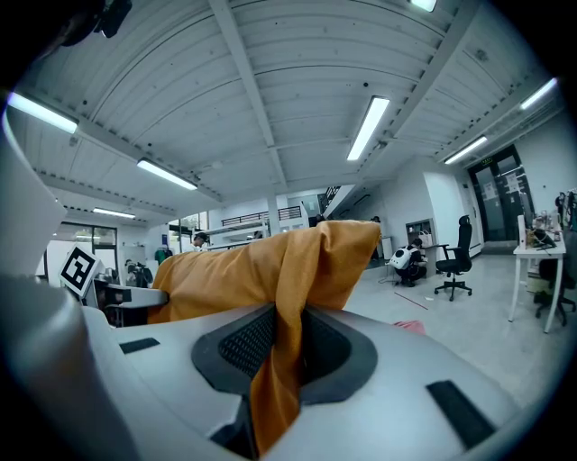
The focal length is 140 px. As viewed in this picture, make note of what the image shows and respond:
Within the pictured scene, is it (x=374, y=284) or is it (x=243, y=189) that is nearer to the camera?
(x=374, y=284)

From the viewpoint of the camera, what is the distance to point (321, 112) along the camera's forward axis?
1449 mm

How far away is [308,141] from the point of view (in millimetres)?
1796

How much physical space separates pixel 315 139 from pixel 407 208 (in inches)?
118.13

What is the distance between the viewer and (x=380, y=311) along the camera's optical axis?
1.698 meters

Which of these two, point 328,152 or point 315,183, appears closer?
point 328,152

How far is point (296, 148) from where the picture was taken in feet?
7.119

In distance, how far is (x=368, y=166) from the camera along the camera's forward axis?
2660mm

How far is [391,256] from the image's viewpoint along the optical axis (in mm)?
3671

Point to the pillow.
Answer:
(261, 266)

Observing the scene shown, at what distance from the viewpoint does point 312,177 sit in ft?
10.974

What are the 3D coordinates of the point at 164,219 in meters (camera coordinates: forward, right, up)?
(3.626, -4.195, 0.529)

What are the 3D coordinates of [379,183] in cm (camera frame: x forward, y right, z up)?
(381.1, 293.9, 169.0)

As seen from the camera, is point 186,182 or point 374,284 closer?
point 186,182

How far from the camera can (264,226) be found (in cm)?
289.0

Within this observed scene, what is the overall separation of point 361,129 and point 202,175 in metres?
2.885

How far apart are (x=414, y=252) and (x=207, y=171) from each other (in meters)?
4.330

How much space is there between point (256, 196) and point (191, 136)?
7.186ft
